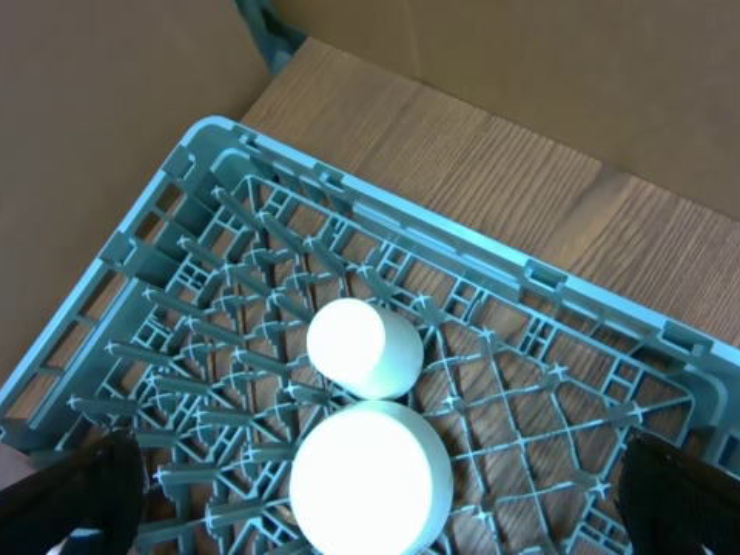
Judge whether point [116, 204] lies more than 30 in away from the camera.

no

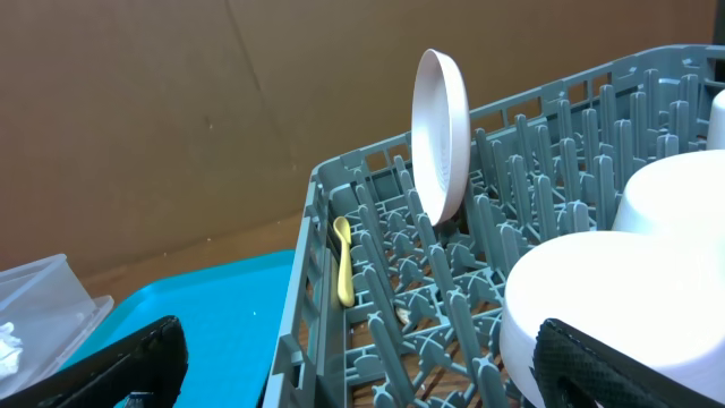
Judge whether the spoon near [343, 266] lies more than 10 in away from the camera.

yes

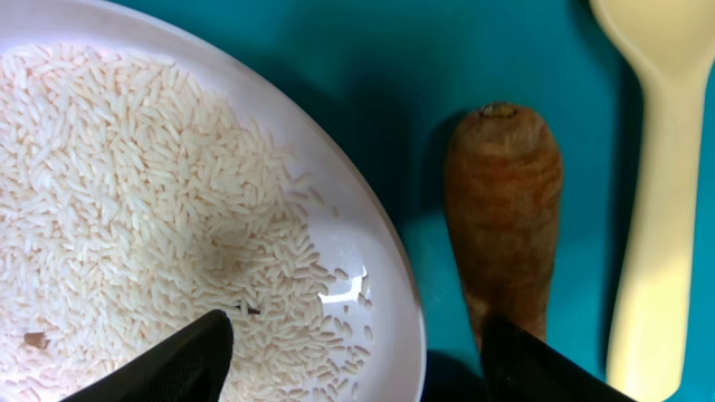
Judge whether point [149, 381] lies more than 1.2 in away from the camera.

yes

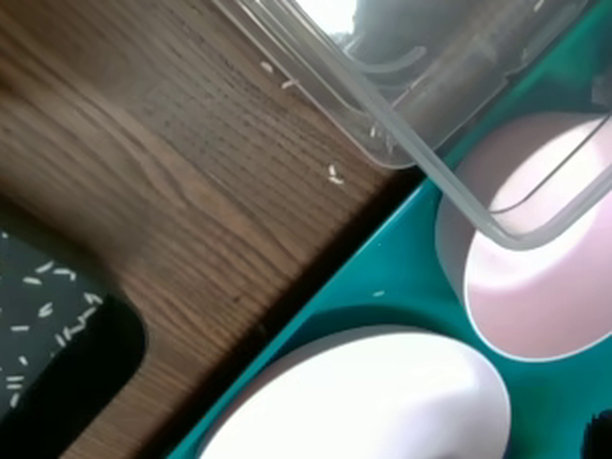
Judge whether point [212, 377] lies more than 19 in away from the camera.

no

